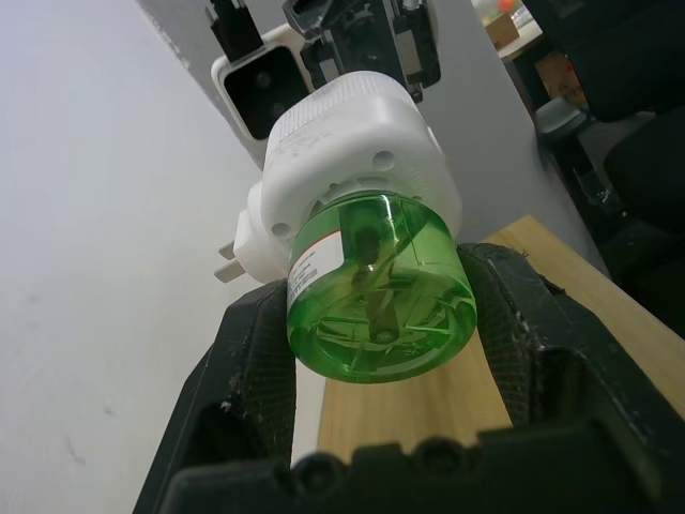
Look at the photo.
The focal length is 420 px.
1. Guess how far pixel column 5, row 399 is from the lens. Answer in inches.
7.8 inches
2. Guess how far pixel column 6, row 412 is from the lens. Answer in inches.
7.7 inches
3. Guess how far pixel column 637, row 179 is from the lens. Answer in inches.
34.0 inches
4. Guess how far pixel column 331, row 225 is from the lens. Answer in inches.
3.8 inches
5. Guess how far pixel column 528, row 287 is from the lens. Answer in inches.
3.0 inches
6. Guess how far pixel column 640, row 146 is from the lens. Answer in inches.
34.2 inches
